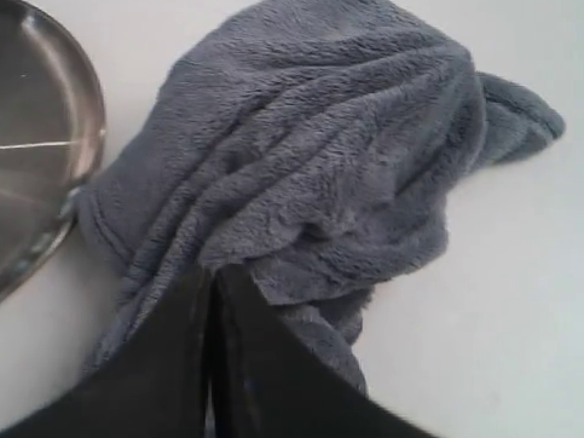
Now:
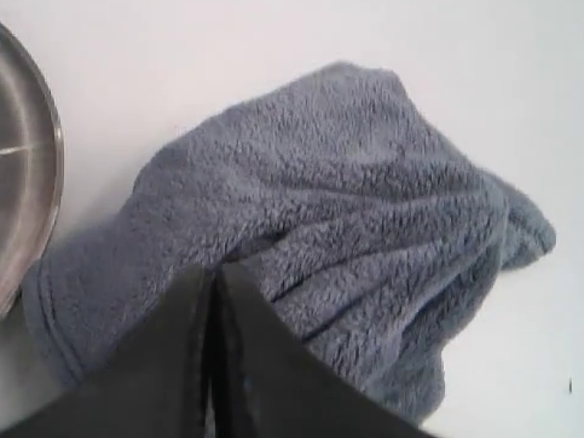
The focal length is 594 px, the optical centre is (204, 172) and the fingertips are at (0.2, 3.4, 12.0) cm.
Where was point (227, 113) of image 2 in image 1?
[224, 23]
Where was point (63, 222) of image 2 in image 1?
[107, 156]
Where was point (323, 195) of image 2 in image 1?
[305, 68]
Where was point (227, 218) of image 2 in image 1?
[227, 98]
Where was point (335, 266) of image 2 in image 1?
[315, 115]
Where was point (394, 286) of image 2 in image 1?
[364, 118]
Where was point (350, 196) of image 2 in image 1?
[328, 65]
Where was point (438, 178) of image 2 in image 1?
[403, 41]
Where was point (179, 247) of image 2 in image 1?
[191, 129]
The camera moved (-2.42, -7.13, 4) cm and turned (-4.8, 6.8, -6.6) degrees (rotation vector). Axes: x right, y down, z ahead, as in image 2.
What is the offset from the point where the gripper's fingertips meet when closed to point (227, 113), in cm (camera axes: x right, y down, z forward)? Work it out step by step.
In image 1: (224, 23)
Lens distortion: small
Corrected for the turn = (224, 23) rotated by (4.8, -6.8, 6.6) degrees = (174, -32)
Disparity in y = -32 − 113 = -145 px
Pixels from centre = -32 − 172 = -204 px
Depth = (focal length × move down − pixels from centre × move ahead) ÷ disparity = (594 × (-7.13) − (-204) × 4) ÷ (-145) = (-4235.22 − (-816)) ÷ (-145) = -3419.22 ÷ (-145) = 23.6 cm
Right of the camera = (x − centre x) × depth ÷ focal length = (227 − 204) × 23.6 ÷ 594 = 0.9 cm
Down from the camera = (y − centre y) × depth ÷ focal length = (113 − 172) × 23.6 ÷ 594 = -2.3 cm
From the fingertips = (right, down, depth) − fingertips = (0.9, -2.3, 23.6) − (0.2, 3.4, 12.0) = (0.7, -5.7, 11.6) cm
Between the fingers? no
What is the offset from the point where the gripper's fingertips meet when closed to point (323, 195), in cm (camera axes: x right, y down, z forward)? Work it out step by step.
In image 1: (305, 68)
Lens distortion: small
Corrected for the turn = (305, 68) rotated by (4.8, -6.8, 6.6) degrees = (249, 26)
Disparity in y = 26 − 195 = -169 px
Pixels from centre = 26 − 172 = -146 px
Depth = (focal length × move down − pixels from centre × move ahead) ÷ disparity = (594 × (-7.13) − (-146) × 4) ÷ (-169) = (-4235.22 − (-584)) ÷ (-169) = -3651.22 ÷ (-169) = 21.6 cm
Right of the camera = (x − centre x) × depth ÷ focal length = (323 − 204) × 21.6 ÷ 594 = 4.3 cm
Down from the camera = (y − centre y) × depth ÷ focal length = (195 − 172) × 21.6 ÷ 594 = 0.8 cm
From the fingertips = (right, down, depth) − fingertips = (4.3, 0.8, 21.6) − (0.2, 3.4, 12.0) = (4.1, -2.6, 9.6) cm
Between the fingers? no
